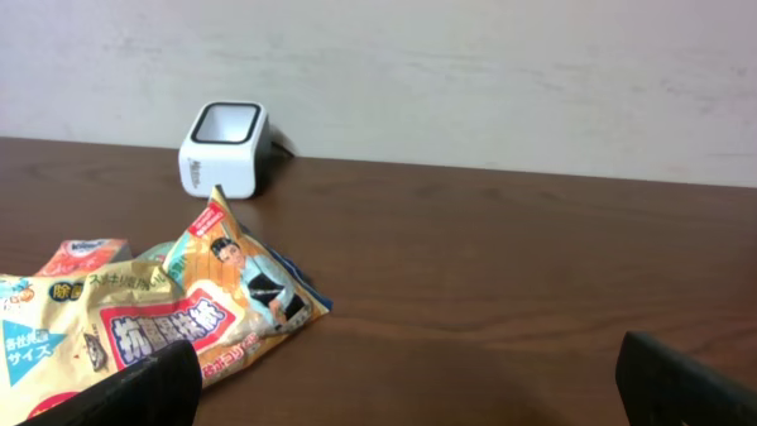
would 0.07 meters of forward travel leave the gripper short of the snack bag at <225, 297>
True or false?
true
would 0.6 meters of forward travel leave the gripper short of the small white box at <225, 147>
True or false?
false
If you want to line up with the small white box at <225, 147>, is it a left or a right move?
left
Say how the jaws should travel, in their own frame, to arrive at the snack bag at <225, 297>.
left by 12.1 centimeters / down by 9.0 centimeters / forward by 16.2 centimeters
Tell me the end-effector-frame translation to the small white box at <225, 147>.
left by 20.3 centimeters / down by 4.1 centimeters / forward by 38.8 centimeters
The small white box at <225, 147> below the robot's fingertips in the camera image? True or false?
false
